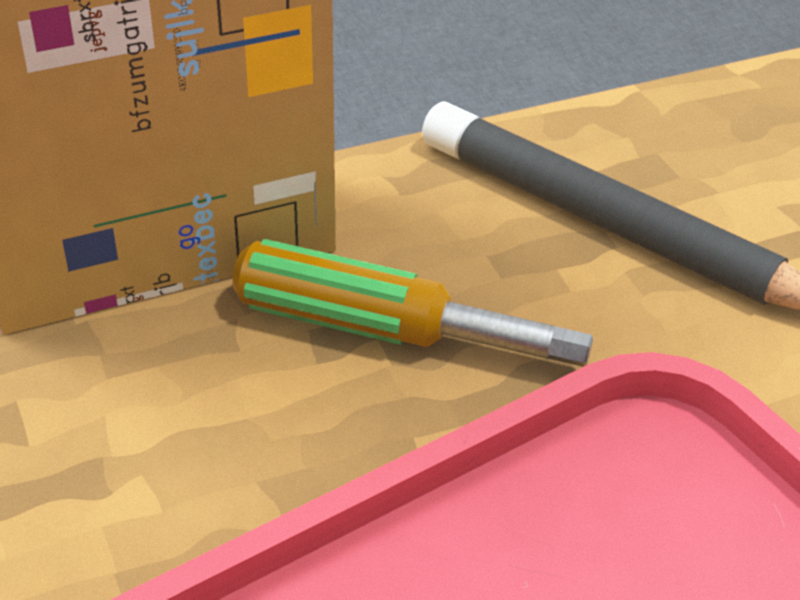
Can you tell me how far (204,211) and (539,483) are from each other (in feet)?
0.376

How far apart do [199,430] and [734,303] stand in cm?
15.2

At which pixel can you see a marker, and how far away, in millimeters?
(615, 206), 385 millimeters

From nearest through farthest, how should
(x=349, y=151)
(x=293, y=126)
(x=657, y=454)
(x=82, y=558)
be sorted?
(x=82, y=558) → (x=657, y=454) → (x=293, y=126) → (x=349, y=151)

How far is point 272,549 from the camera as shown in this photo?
29.5cm

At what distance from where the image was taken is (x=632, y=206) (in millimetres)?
383

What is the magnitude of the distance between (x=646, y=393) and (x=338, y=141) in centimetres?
141.9

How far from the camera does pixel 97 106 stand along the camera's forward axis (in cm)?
32.3

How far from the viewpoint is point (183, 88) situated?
1.081ft

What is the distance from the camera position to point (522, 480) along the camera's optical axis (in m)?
0.322

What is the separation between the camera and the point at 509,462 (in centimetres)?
32.6

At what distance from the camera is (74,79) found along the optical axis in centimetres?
31.6

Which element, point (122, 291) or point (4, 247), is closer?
point (4, 247)

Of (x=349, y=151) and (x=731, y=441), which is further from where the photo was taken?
(x=349, y=151)

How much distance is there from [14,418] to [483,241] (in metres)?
0.141

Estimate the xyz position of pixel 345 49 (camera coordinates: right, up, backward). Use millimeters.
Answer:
(-77, 354, -1896)

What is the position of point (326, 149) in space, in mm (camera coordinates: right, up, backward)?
(-20, 40, -360)

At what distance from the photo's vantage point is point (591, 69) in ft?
6.144
